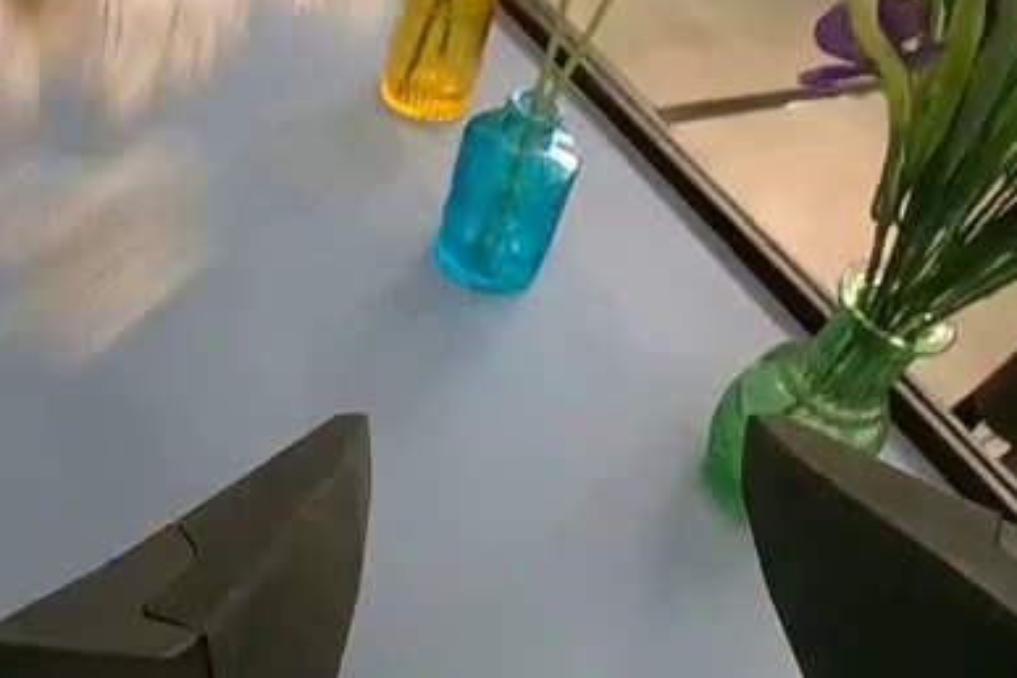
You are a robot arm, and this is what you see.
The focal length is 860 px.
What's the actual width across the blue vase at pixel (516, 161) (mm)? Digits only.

61

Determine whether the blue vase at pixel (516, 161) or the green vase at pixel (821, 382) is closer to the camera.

green vase

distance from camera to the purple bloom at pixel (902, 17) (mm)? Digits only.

268

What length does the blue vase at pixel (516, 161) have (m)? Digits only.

0.106

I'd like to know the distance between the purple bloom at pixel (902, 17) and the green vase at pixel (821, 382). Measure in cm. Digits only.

16.2

